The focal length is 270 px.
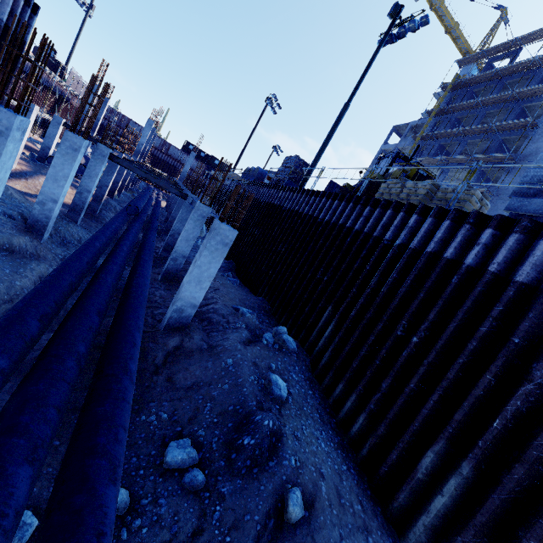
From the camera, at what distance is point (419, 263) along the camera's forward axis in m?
6.94

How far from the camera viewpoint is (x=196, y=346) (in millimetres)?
7457

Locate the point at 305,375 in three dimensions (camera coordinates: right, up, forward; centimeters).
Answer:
(102, -309, 807)

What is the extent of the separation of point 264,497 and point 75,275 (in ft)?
21.0

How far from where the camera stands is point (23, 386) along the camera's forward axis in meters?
3.63

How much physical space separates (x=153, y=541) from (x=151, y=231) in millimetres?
13705

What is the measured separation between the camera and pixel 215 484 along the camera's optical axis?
15.3 feet

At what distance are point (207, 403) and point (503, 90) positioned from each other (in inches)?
2029

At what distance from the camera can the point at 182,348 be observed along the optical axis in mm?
7301

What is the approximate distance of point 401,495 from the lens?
5.28 meters

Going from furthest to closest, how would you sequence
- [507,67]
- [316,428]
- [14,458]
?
[507,67] > [316,428] > [14,458]

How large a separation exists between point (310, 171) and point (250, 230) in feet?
17.3

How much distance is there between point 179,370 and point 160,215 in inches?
917

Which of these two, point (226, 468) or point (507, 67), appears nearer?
point (226, 468)

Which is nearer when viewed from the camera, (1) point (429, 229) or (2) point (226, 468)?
(2) point (226, 468)

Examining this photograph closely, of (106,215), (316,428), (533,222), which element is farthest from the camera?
(106,215)

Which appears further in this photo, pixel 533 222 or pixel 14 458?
pixel 533 222

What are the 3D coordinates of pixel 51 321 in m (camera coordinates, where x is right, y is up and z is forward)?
(-4.21, -0.95, 5.20)

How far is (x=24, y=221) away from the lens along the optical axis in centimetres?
1095

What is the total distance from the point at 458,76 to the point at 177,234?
46.1m

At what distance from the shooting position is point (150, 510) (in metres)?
4.18

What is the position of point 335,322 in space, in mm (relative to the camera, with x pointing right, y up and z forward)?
(2017, -1616, 8547)

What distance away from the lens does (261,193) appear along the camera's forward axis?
1952cm
